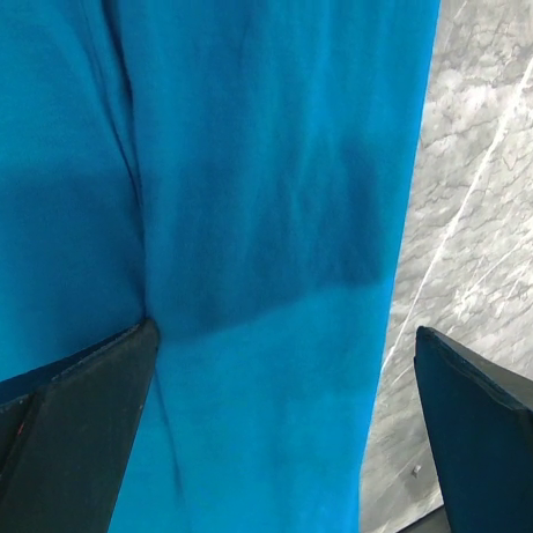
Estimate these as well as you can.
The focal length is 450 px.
<question>Report the distance the teal cloth at column 193, row 164 lies ahead of the fingertips along the gripper's heading. (Unit: cm) Digits only.</question>
<answer>2.6</answer>
